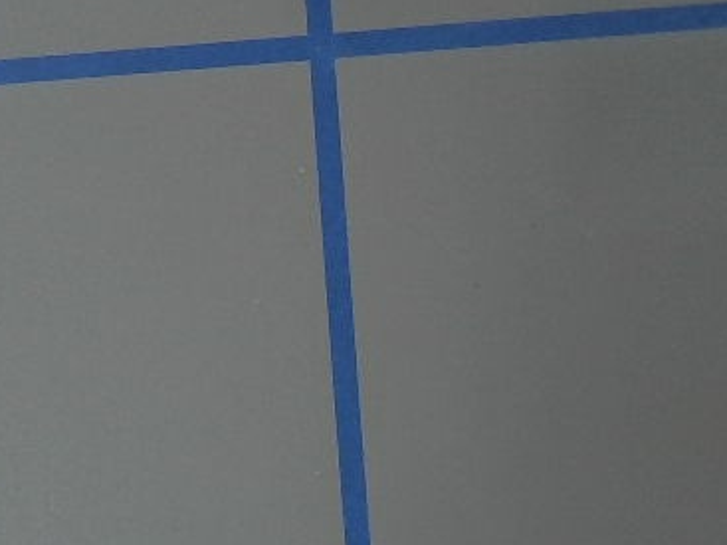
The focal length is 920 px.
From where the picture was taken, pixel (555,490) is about 0.382 metres away.
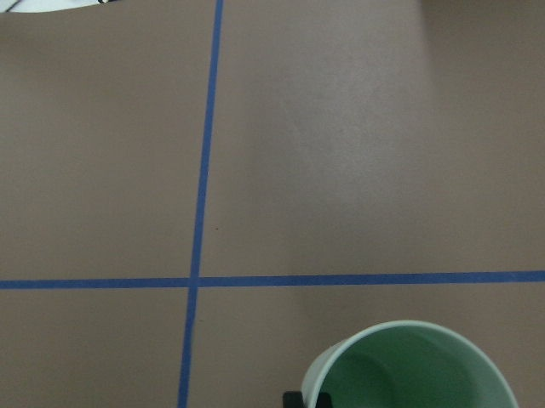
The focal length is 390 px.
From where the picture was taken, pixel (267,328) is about 0.383 metres away.
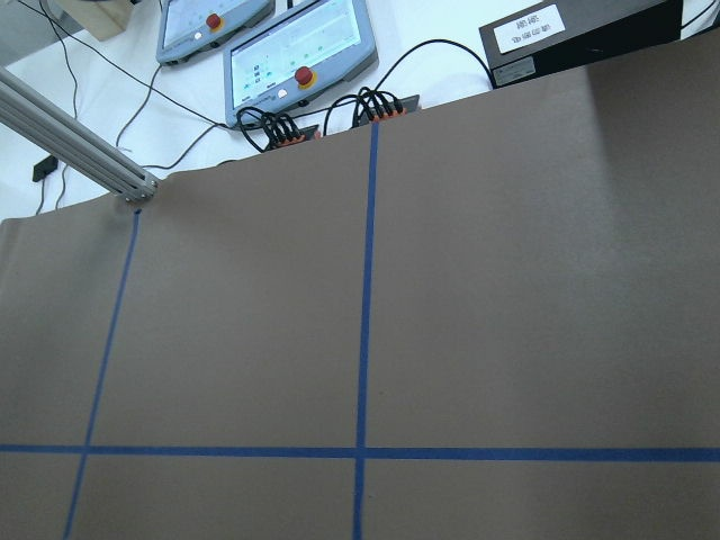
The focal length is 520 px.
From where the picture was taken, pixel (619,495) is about 0.402 metres away.
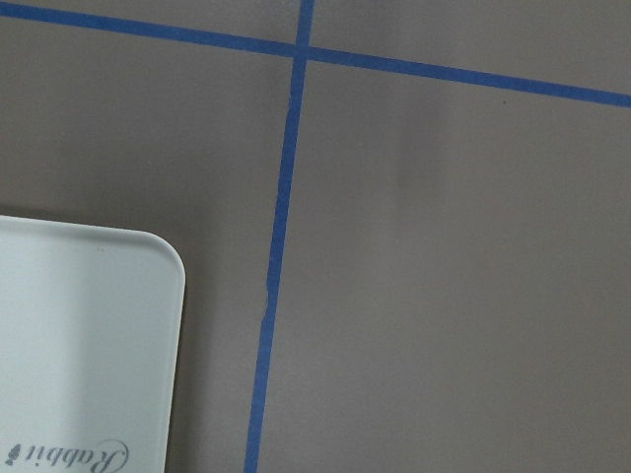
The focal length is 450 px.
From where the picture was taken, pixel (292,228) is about 0.350 metres away.
